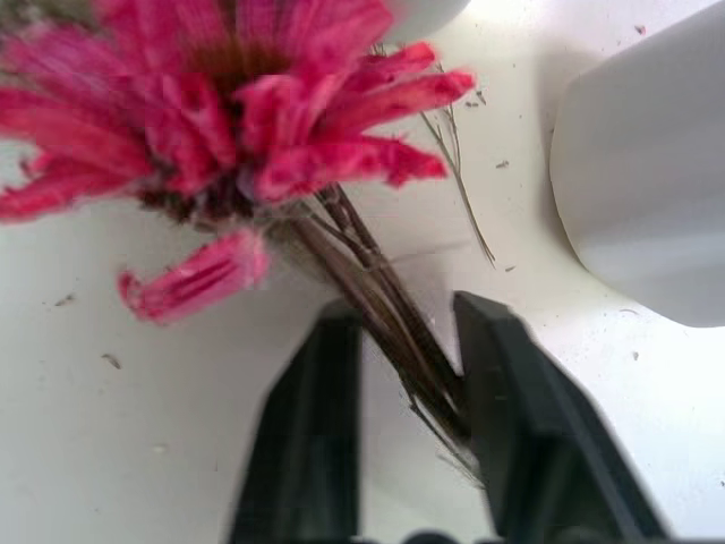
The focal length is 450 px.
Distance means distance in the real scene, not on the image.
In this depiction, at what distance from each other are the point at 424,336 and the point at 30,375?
0.282 ft

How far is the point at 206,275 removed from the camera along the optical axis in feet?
0.265

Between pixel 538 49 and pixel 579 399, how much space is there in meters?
0.109

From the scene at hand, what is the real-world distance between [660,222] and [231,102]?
0.292ft

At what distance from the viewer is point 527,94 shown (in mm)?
130

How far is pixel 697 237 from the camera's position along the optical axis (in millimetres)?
89

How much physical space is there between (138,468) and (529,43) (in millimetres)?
153

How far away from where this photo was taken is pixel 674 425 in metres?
0.139

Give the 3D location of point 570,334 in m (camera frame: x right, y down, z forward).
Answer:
(0.060, 0.018, 0.129)

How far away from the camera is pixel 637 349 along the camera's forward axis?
13.6 cm

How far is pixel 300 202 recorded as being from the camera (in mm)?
86

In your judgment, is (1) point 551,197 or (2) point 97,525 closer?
(2) point 97,525

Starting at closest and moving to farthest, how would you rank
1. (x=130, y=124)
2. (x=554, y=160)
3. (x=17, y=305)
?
(x=130, y=124), (x=17, y=305), (x=554, y=160)

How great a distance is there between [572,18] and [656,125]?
68 mm

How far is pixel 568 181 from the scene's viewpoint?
117 mm

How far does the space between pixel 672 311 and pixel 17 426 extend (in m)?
0.155

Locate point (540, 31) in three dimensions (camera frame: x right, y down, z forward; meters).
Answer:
(0.054, -0.073, 0.133)

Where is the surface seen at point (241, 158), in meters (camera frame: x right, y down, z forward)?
(-0.020, -0.019, 0.072)

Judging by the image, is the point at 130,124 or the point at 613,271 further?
the point at 613,271

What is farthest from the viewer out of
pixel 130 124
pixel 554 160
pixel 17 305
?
pixel 554 160

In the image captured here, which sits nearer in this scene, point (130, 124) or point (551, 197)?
point (130, 124)

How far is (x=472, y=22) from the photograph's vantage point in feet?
0.416

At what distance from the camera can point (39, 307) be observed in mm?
96
